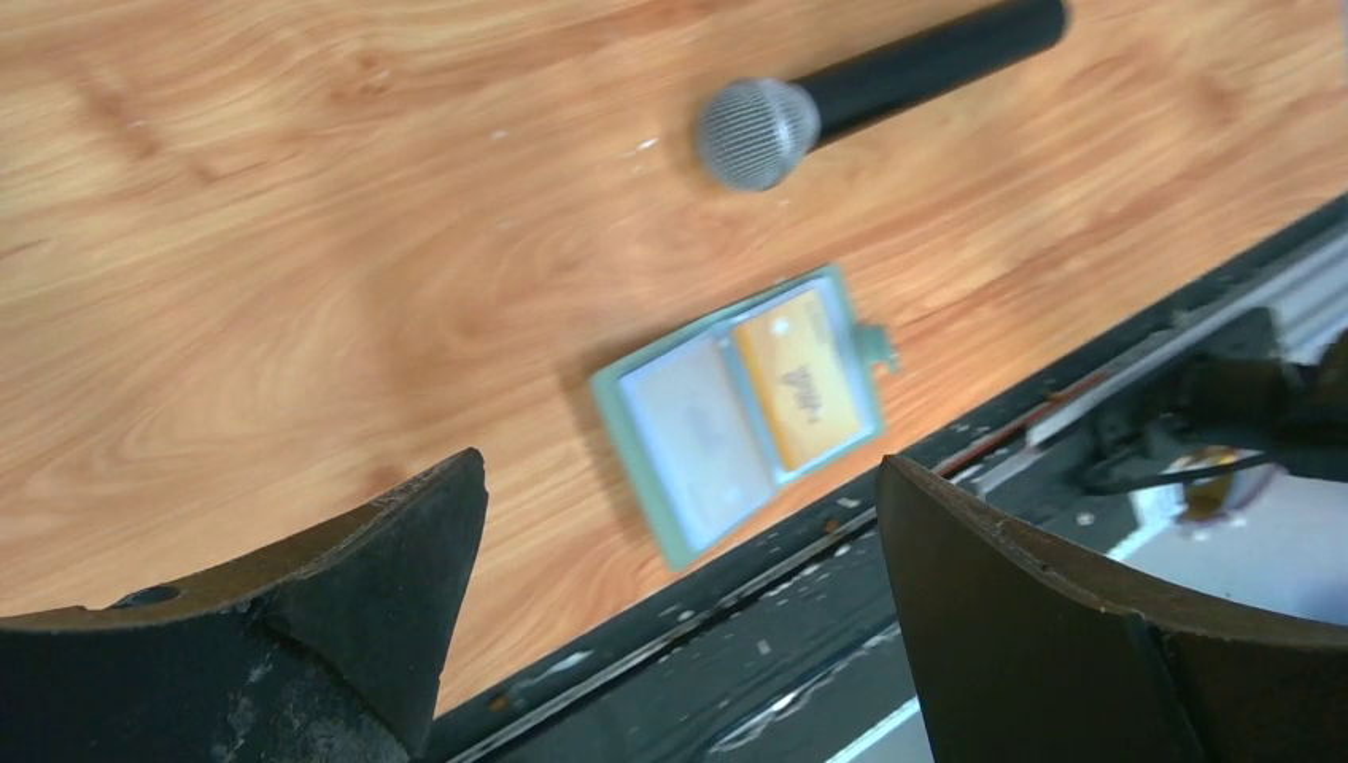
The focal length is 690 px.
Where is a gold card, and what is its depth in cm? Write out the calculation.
Position in the image: (784, 337)
Edges: (773, 307), (828, 450)
Size in pixels = √((828 - 773)² + (450 - 307)²) = 153 px
Actual size ≈ 8.5 cm
Depth = focal length × actual size / size in pixels = 690 × 8.5 / 153 = 38.3 cm
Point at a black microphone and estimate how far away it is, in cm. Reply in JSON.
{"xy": [770, 118], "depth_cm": 29.9}
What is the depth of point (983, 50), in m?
0.360
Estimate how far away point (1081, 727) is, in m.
0.074
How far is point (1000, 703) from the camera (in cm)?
9.2
